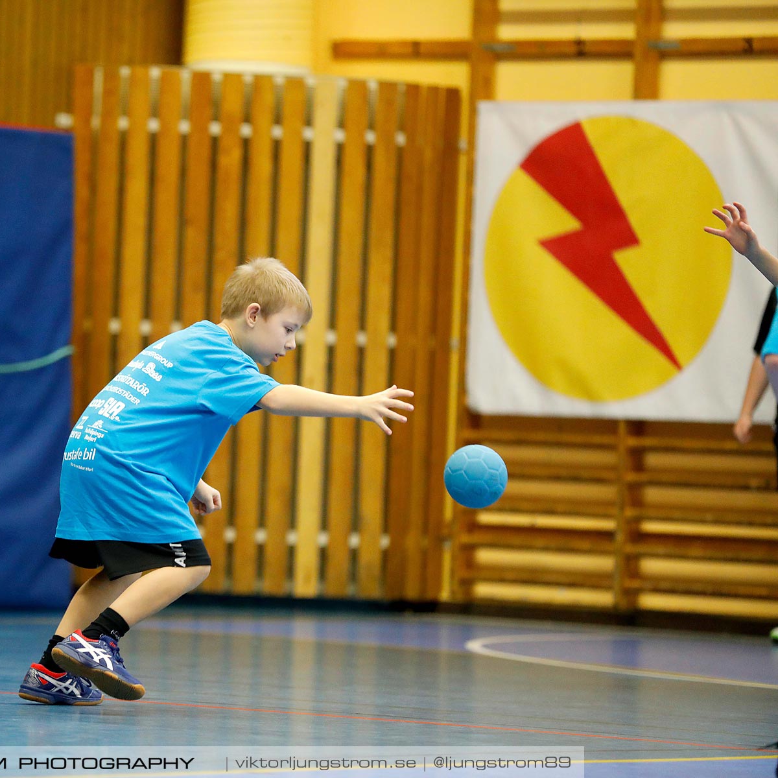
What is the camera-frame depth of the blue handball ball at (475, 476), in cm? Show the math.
Edges: (443, 476), (507, 476)
Physical size across the view: about 21.5 cm
Size in pixels = 507 - 443 = 64 px
Focal length: about 2890 px
Distance = focal length * physical size / size in pixels = 2890 * 21.5 / 64 = 970.9 cm
